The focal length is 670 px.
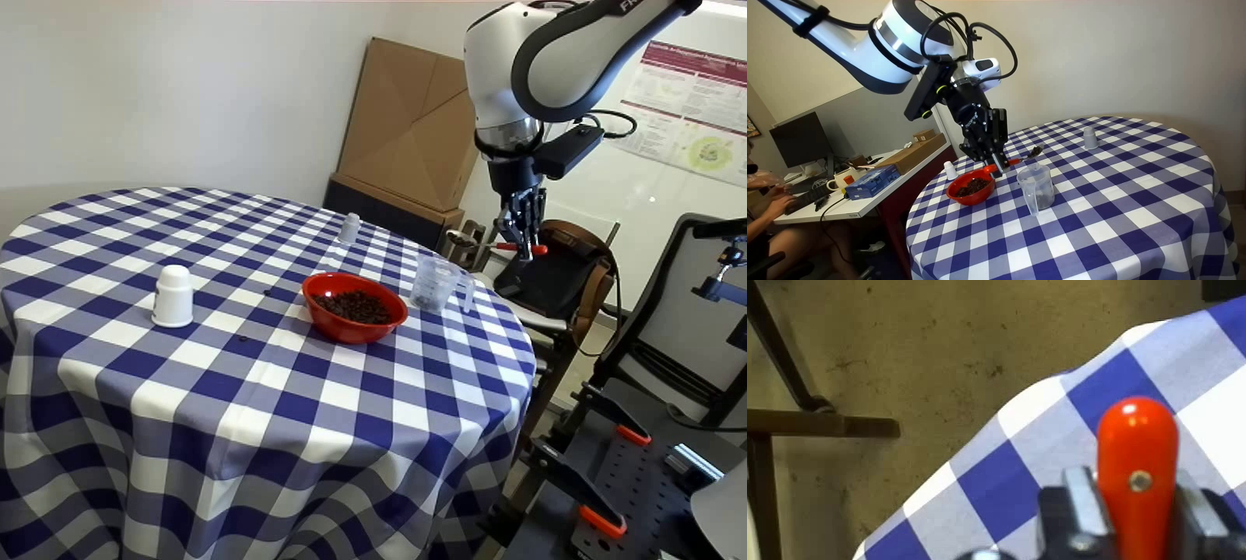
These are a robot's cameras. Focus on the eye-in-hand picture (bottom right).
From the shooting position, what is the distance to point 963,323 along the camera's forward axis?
1345mm

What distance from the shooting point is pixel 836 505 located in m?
1.48

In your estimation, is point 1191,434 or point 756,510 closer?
point 1191,434

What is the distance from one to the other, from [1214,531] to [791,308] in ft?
5.11

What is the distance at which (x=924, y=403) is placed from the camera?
1377 mm

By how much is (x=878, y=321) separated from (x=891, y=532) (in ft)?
3.60

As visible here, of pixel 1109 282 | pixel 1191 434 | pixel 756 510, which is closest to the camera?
pixel 1191 434

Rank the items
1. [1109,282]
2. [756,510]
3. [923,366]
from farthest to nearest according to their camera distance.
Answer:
[923,366] > [1109,282] > [756,510]

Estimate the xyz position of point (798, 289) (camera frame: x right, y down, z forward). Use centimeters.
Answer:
(-46.1, -30.4, 157.2)

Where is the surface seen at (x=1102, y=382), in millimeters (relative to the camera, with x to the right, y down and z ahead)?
(55, -20, 351)

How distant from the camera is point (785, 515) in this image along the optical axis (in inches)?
60.93

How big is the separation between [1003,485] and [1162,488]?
223 millimetres

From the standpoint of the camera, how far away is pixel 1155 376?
1.110 feet

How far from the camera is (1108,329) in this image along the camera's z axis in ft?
3.92

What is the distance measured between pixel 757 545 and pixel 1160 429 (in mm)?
873

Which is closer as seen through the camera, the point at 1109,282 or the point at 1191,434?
the point at 1191,434

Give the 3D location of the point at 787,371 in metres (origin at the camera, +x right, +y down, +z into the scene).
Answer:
(-0.438, -0.101, 1.413)

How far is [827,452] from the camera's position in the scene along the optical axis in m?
1.50

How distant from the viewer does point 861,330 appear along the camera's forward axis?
1473mm

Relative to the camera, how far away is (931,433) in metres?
1.36

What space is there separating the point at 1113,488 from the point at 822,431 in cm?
107.8

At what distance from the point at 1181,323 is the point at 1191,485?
0.19 metres

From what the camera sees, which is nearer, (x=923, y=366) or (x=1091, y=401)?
(x=1091, y=401)
